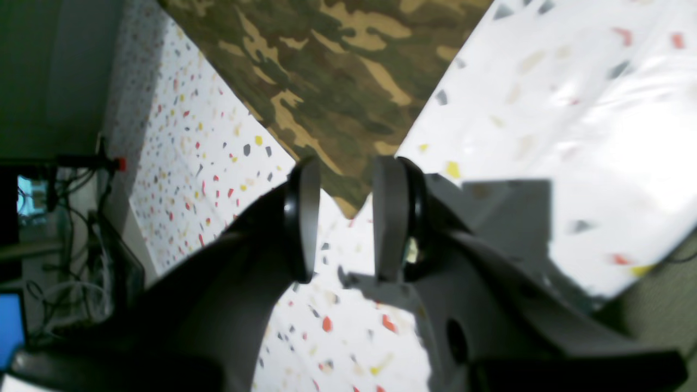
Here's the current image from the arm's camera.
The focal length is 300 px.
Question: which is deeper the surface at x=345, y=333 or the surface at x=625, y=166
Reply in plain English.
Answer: The surface at x=345, y=333 is the farther one.

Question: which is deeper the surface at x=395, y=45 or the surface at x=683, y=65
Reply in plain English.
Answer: The surface at x=395, y=45 is the farther one.

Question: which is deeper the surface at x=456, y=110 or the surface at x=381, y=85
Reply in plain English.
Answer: The surface at x=381, y=85 is the farther one.

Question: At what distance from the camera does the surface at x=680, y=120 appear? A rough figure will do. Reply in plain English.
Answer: I'd estimate 12 centimetres.

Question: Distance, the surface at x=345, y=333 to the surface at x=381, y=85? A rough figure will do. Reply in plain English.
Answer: 20 centimetres

